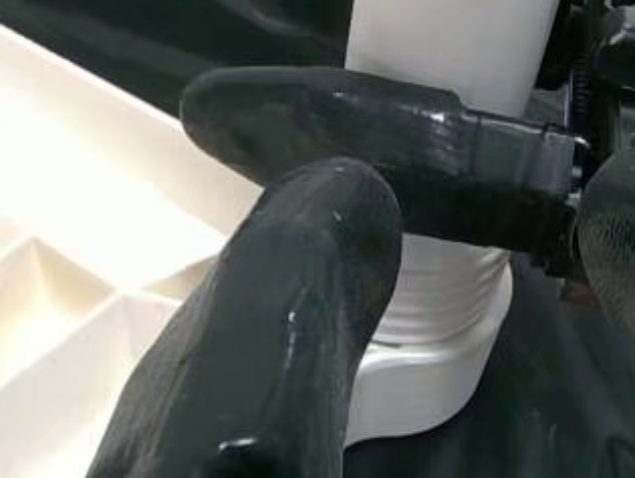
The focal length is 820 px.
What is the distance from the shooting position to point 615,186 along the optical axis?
8.6 cm

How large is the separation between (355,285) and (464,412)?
0.139m

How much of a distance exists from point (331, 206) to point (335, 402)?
23 millimetres

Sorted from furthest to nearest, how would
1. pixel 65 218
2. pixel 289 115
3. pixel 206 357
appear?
pixel 65 218, pixel 289 115, pixel 206 357

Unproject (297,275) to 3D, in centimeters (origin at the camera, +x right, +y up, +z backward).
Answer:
(-0.1, -0.3, -7.0)

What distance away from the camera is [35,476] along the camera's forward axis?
0.165m

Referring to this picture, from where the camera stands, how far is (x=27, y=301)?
7.84 inches

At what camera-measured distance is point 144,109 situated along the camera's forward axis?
0.691 feet

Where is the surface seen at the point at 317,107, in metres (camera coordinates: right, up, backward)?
(0.000, 0.020, -0.128)

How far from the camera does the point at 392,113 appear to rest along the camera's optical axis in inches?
4.92

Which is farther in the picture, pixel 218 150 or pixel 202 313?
pixel 218 150

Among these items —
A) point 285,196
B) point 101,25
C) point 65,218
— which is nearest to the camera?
point 285,196

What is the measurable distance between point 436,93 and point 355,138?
1.6 centimetres

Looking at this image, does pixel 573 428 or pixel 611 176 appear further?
pixel 573 428

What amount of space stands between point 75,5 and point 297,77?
24.2cm

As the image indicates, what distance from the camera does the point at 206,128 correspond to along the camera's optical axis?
5.55 inches

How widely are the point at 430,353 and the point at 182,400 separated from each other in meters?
0.123

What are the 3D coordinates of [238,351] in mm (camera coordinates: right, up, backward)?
(-6, -8, -64)

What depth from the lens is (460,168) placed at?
123 millimetres

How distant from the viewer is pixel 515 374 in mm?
219

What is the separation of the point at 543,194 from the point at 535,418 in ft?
0.334

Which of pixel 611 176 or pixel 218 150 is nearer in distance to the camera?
pixel 611 176

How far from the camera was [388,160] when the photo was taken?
0.125 meters
